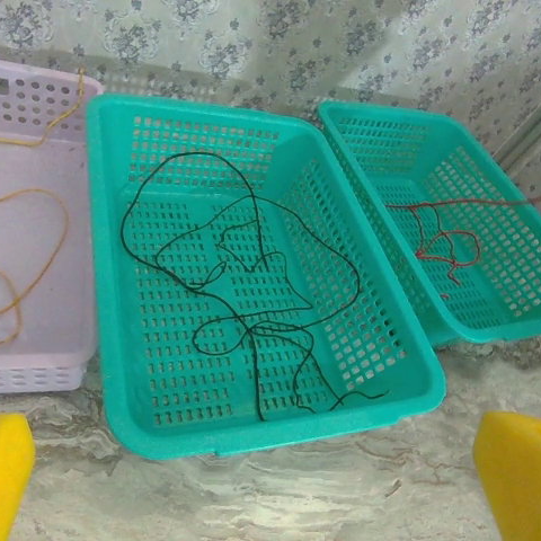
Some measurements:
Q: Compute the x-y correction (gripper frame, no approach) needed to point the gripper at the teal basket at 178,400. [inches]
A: 2.4 inches left, 7.6 inches down
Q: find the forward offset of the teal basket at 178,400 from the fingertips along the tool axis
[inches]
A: 8.9 inches
